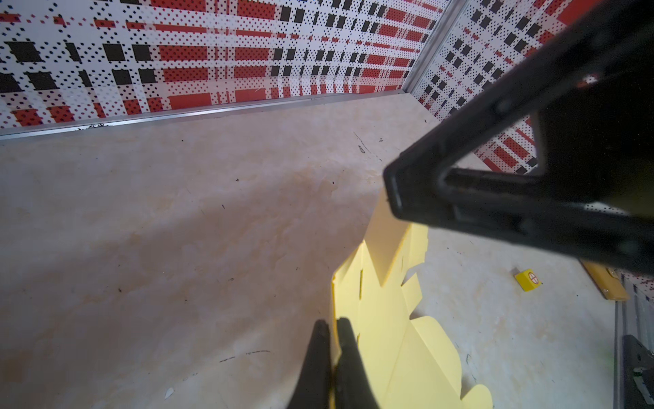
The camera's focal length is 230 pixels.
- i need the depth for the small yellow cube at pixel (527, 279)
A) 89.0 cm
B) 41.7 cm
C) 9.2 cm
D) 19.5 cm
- B)
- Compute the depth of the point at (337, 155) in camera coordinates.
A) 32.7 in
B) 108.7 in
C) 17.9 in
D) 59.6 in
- C)
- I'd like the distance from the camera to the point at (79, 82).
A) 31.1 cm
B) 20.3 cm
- A)
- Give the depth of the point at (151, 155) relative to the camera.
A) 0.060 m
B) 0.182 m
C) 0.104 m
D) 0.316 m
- D)
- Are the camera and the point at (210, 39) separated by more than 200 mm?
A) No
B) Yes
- B)
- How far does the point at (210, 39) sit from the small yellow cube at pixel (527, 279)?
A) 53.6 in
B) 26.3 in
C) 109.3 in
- B)
